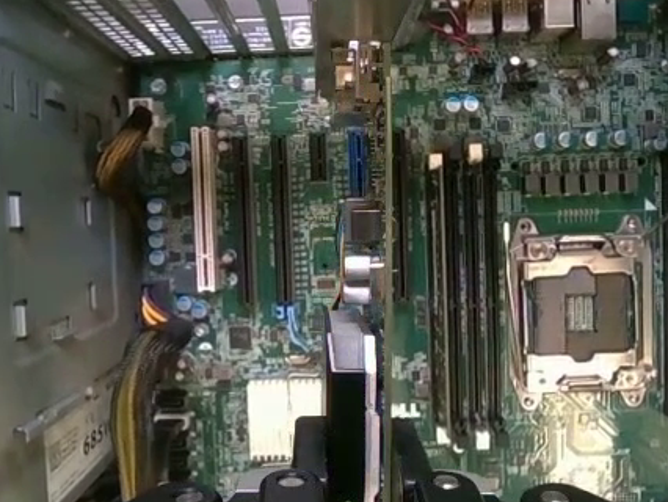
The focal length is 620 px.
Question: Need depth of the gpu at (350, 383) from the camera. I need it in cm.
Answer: The picture puts the gpu at (350, 383) at a depth of 14.3 centimeters.

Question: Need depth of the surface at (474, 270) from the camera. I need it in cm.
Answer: The picture puts the surface at (474, 270) at a depth of 32.9 centimeters.

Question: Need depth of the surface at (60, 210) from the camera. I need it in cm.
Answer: The picture puts the surface at (60, 210) at a depth of 24.7 centimeters.

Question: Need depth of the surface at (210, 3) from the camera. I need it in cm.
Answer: The picture puts the surface at (210, 3) at a depth of 24.8 centimeters.

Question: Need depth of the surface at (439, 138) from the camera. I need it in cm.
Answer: The picture puts the surface at (439, 138) at a depth of 32.7 centimeters.

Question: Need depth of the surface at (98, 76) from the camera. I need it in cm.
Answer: The picture puts the surface at (98, 76) at a depth of 28.8 centimeters.

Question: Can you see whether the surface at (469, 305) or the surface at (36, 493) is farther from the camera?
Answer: Comparing how far the surface at (469, 305) and the surface at (36, 493) are from the camera, the farther is the surface at (469, 305).

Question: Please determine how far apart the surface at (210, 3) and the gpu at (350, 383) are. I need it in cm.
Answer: The segment joining the surface at (210, 3) and the gpu at (350, 383) has a length of 17.6 centimeters.

